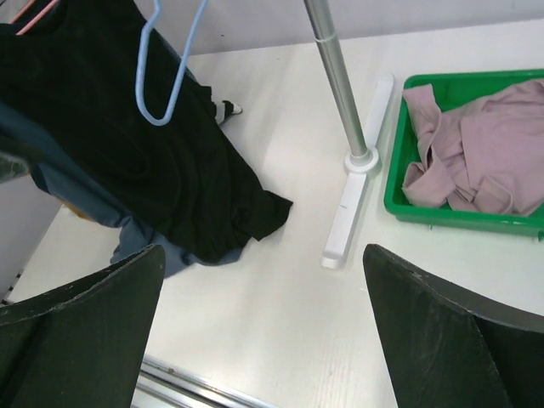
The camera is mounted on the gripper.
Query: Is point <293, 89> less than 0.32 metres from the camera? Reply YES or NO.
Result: NO
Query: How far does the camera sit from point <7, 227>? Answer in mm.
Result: 749 millimetres
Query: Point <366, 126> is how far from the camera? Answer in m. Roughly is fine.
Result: 0.57 metres
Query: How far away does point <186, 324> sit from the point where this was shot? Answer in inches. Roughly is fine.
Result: 21 inches
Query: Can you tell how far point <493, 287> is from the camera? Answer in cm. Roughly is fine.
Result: 41 centimetres
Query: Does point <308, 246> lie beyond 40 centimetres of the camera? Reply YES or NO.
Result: YES
